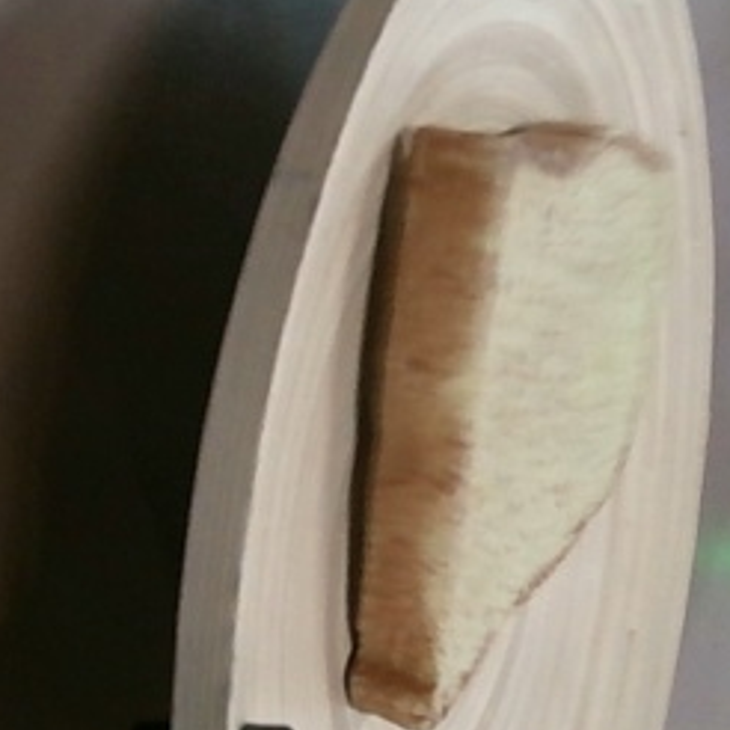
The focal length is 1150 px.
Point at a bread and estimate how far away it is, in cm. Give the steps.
Location: (523, 256)
Edges: (465, 682), (541, 126)
Apparent span = √((541 − 465)² + (682 − 126)²) = 561 px
True span ≈ 10.5 cm
Distance from the camera = focal length × true span / apparent span = 1150 × 10.5 / 561 = 21.5 cm
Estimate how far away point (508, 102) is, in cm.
24.8
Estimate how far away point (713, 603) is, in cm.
67.1
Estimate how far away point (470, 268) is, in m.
0.20
